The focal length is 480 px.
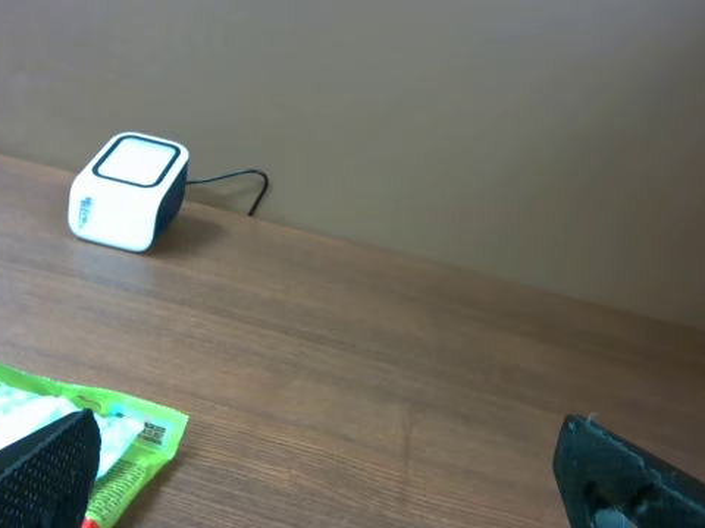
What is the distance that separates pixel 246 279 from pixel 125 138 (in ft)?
0.692

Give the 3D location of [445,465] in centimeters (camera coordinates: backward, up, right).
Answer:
(-33.1, -13.9, 6.4)

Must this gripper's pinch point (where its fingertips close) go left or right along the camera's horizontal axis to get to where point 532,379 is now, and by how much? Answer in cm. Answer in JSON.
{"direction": "right", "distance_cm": 17.2}

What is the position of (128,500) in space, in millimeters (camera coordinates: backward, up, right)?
(-236, -121, -114)

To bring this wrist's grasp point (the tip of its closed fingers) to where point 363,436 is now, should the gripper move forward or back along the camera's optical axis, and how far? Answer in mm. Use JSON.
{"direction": "forward", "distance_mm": 240}

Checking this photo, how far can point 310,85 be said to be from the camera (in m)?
0.551

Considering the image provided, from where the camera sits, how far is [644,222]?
596 millimetres

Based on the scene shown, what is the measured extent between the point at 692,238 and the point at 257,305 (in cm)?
53.2

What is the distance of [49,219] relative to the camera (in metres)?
0.487

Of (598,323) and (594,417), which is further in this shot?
(598,323)

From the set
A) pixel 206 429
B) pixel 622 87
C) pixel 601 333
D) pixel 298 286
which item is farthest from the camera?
pixel 601 333

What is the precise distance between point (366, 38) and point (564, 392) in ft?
1.367

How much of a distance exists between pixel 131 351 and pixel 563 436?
1.080 ft

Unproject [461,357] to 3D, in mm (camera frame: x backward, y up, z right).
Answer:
(-454, -88, 102)

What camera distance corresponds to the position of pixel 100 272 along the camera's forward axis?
1.406 ft

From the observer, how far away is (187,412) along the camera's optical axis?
1.026ft

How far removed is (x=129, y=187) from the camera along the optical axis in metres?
0.458

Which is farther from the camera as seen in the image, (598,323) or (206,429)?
(598,323)

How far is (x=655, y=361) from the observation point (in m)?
0.542

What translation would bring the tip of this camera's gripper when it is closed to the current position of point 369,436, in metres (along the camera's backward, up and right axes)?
(-0.241, -0.087, 0.017)

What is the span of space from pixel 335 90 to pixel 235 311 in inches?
11.33

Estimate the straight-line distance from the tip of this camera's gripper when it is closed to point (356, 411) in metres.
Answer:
0.271

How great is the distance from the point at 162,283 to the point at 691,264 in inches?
24.70

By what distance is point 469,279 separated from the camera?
2.002 feet

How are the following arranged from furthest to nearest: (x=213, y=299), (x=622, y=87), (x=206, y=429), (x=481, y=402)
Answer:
(x=622, y=87) → (x=213, y=299) → (x=481, y=402) → (x=206, y=429)

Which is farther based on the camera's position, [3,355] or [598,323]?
[598,323]

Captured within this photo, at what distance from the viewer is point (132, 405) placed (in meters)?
0.269
